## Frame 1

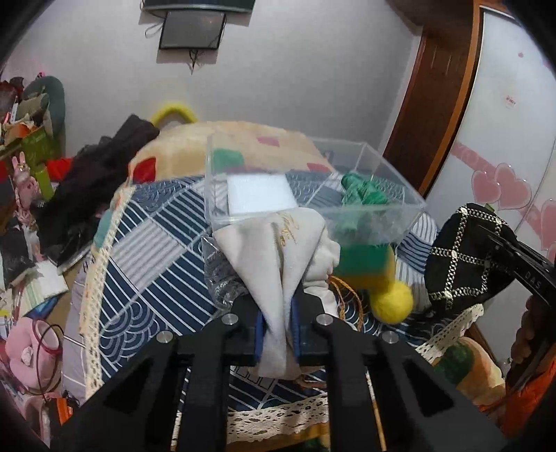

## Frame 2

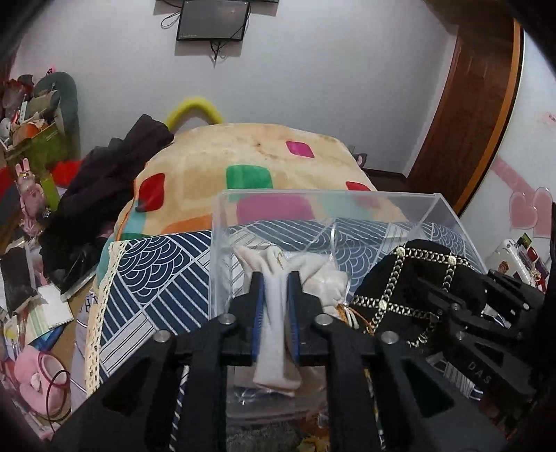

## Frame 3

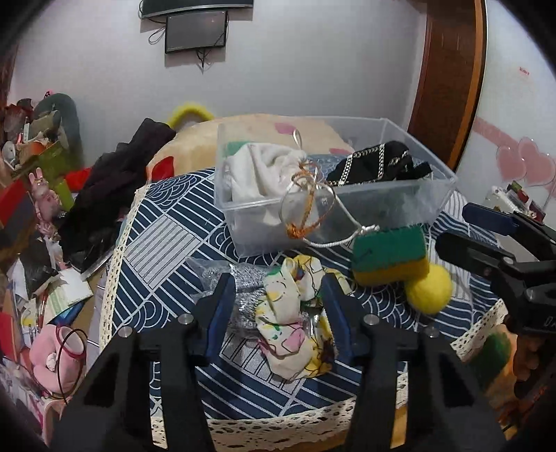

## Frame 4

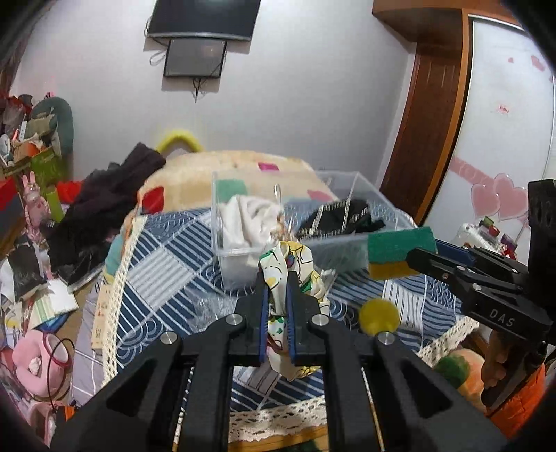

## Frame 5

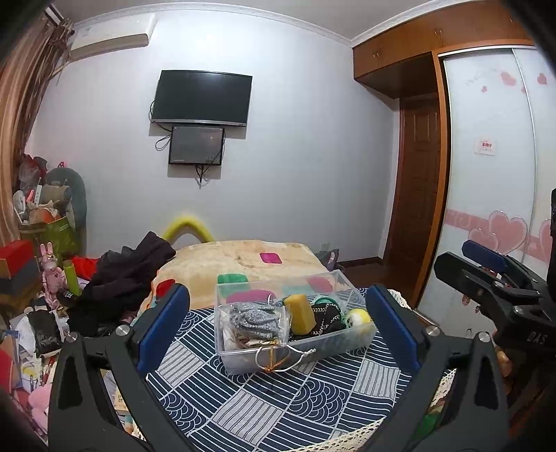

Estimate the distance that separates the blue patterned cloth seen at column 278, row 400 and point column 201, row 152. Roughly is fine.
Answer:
approx. 151 cm
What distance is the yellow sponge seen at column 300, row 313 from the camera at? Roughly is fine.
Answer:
approx. 31 cm
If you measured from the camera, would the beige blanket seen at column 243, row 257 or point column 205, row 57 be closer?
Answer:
the beige blanket seen at column 243, row 257
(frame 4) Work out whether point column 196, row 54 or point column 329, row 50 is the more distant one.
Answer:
point column 329, row 50
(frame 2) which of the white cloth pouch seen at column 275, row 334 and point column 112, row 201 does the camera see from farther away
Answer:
point column 112, row 201
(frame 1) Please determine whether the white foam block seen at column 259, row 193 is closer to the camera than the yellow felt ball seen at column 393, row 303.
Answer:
no
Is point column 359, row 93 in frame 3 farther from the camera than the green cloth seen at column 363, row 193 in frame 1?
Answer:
yes
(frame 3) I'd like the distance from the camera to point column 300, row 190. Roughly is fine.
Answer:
approx. 15 cm
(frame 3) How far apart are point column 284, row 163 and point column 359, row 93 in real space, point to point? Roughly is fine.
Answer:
approx. 188 cm
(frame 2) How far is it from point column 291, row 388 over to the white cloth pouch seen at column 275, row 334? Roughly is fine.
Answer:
approx. 3 cm
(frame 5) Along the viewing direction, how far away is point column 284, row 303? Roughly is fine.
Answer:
approx. 32 cm
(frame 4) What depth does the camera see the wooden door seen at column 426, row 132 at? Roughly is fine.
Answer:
approx. 160 cm
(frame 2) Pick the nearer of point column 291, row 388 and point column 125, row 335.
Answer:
point column 291, row 388
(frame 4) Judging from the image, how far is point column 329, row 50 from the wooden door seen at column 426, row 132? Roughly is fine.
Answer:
approx. 121 cm
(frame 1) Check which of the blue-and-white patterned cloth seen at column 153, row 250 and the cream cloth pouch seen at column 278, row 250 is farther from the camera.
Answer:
the blue-and-white patterned cloth
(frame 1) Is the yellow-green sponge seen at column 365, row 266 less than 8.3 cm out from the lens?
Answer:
no
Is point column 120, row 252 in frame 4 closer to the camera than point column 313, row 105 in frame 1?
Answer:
yes
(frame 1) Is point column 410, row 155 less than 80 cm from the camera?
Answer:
no
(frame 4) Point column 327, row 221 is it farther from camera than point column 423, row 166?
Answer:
no
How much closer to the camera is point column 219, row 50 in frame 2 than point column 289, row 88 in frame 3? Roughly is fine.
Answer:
43 cm
